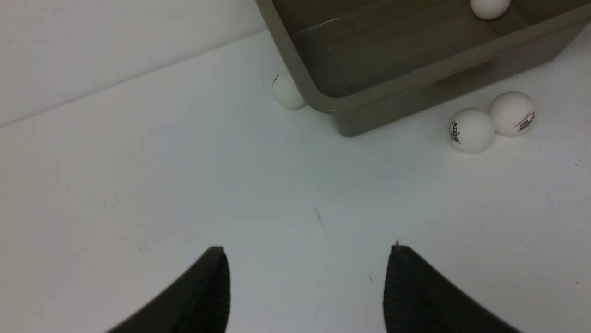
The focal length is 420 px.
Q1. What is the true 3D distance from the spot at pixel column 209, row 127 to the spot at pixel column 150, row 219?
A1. 117 millimeters

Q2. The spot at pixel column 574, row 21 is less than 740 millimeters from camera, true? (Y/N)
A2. Y

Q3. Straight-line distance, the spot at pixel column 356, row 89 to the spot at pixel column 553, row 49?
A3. 190 millimeters

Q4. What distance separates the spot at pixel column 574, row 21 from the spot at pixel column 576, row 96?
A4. 101 millimeters

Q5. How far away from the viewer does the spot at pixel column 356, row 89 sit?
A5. 451 millimeters

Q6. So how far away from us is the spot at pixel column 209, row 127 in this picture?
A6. 457 millimeters

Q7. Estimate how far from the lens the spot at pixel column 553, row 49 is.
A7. 401 millimeters

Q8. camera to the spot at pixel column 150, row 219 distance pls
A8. 406 millimeters

